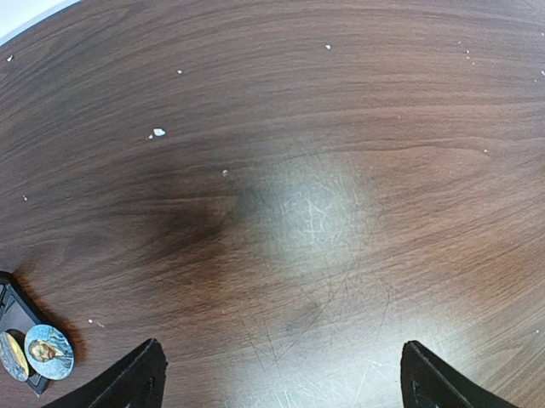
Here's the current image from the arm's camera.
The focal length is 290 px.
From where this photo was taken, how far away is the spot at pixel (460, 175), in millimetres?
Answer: 191
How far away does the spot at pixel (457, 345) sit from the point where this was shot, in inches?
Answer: 7.2
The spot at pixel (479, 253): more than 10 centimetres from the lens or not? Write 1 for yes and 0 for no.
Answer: 1
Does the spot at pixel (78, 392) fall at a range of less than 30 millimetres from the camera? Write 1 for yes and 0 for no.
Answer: 0
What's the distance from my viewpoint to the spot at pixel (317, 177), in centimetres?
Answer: 18.2
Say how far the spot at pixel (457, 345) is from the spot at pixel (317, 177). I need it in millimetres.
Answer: 175
